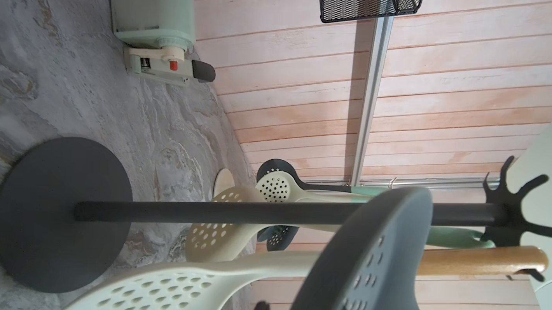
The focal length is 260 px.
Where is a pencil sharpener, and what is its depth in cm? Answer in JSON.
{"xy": [152, 4], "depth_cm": 29.4}
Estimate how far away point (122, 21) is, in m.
0.299
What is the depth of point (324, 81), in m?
0.638
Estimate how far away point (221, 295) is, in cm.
20.6
